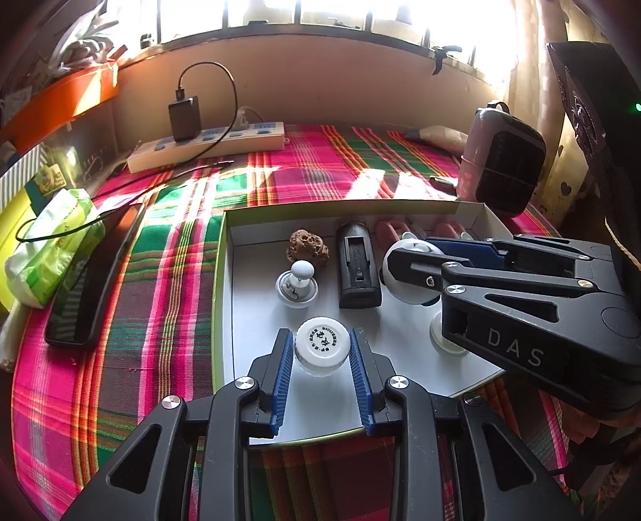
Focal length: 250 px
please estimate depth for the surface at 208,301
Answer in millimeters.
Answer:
154 mm from the camera.
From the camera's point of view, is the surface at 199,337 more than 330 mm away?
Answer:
no
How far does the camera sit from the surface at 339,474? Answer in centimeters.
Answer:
About 9.2 cm.
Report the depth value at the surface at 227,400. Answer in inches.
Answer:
Around 2.7 in.
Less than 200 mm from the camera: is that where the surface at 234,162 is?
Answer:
no
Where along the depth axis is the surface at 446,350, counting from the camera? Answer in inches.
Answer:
About 5.4 in.
